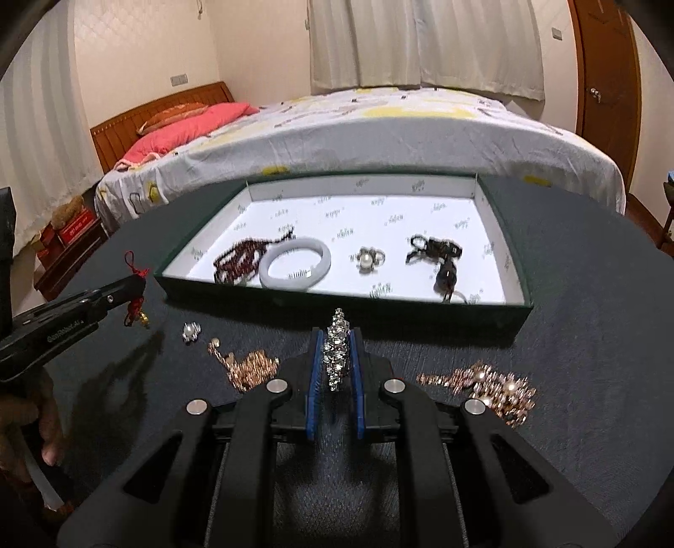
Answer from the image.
<question>Could you check which is nearer to the camera, the surface at (129,146) or the surface at (235,343)?</question>
<answer>The surface at (235,343)</answer>
<question>Tell me if the surface at (373,50) is beyond 27 inches from the camera. Yes or no?</question>
<answer>Yes</answer>
<question>Of the surface at (545,259) and the surface at (500,350), which has the smaller depth?</question>
<answer>The surface at (500,350)</answer>
<question>How long would a straight line from the surface at (248,186) to the surface at (500,350) be?</question>
<answer>14.9 inches</answer>
